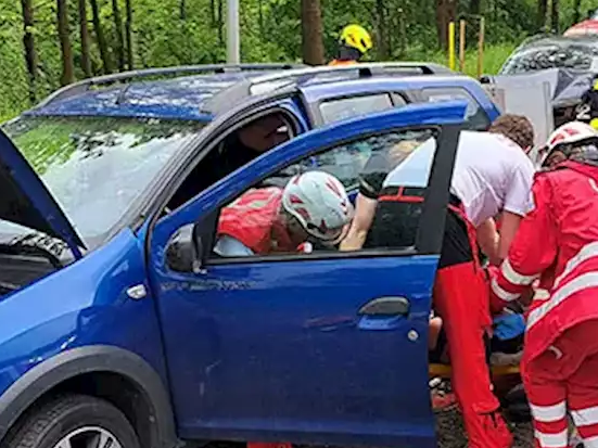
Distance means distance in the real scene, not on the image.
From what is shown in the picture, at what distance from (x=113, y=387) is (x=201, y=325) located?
1.23 ft

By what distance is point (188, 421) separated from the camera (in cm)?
376

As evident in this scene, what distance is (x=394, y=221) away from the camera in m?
3.69

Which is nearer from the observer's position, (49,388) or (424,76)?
(49,388)

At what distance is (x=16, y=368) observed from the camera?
327 cm

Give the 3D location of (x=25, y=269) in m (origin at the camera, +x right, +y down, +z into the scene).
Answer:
(-0.97, 0.16, 3.68)

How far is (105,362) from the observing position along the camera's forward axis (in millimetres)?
3485

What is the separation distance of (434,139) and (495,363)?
1124 mm

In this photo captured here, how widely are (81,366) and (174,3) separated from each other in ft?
95.9

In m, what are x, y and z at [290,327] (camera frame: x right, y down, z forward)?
(-0.03, 0.38, 3.64)

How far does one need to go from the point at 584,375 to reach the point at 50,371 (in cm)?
186

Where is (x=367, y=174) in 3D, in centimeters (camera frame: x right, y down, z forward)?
(28, -20, 396)

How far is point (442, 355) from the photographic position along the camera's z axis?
12.7 feet

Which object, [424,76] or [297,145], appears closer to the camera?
[297,145]

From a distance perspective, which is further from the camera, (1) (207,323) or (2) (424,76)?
(2) (424,76)

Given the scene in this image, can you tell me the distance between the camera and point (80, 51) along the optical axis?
26740 mm

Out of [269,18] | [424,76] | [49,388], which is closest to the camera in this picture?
[49,388]

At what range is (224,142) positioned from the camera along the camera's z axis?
4229 millimetres

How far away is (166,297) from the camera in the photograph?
12.1 feet

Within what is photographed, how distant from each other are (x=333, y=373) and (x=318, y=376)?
60mm

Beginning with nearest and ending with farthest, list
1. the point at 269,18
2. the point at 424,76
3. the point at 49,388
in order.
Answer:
the point at 49,388
the point at 424,76
the point at 269,18

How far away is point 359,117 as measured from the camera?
3781 mm

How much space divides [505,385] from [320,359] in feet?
3.73
